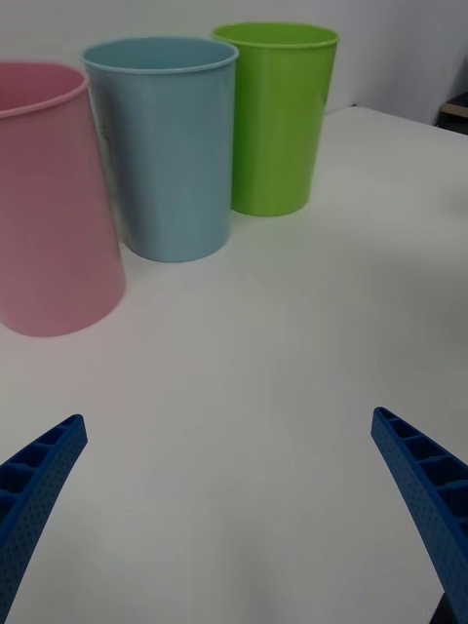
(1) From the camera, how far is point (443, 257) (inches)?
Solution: approx. 19.9 inches
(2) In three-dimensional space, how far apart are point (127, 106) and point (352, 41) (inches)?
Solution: approx. 27.9 inches
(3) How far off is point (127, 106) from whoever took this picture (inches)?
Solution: approx. 14.5 inches
